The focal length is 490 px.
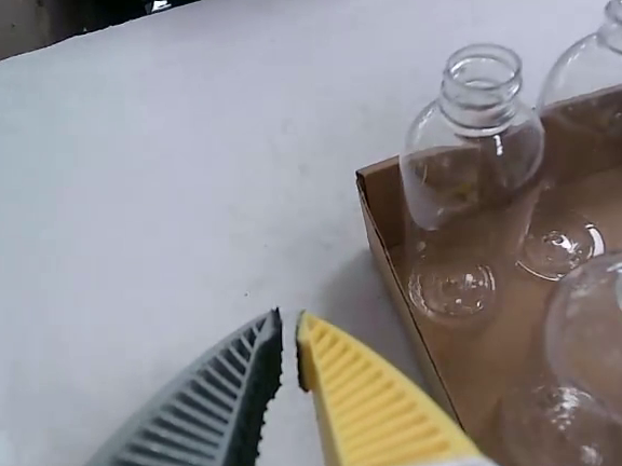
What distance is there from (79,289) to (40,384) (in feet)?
0.168

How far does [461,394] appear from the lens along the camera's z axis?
0.678 ft

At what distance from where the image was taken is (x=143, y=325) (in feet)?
0.802

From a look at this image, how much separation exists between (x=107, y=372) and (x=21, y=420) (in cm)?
4.3

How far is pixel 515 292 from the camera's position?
225 mm

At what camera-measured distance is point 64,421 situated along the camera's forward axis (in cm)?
22.2

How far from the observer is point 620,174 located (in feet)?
0.793

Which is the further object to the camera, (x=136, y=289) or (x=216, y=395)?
(x=136, y=289)

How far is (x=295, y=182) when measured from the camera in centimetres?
26.9

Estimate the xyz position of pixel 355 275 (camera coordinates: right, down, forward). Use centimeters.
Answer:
(2.1, 2.0, 22.8)

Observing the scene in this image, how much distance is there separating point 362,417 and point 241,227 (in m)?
0.175

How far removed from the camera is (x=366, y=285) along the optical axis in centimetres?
22.4

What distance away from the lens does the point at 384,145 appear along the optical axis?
10.54 inches

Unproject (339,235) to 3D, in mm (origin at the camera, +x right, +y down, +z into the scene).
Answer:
(14, 1, 242)

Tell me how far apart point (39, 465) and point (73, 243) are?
0.394ft

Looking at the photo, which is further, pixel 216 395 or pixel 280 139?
pixel 280 139

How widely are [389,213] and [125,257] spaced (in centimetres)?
14.6

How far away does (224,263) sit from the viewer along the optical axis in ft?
0.831

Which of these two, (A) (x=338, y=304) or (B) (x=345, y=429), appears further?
(A) (x=338, y=304)

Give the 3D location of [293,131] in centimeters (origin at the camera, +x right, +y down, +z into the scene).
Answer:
(-1.1, -6.1, 29.2)

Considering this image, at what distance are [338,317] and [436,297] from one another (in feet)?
0.158
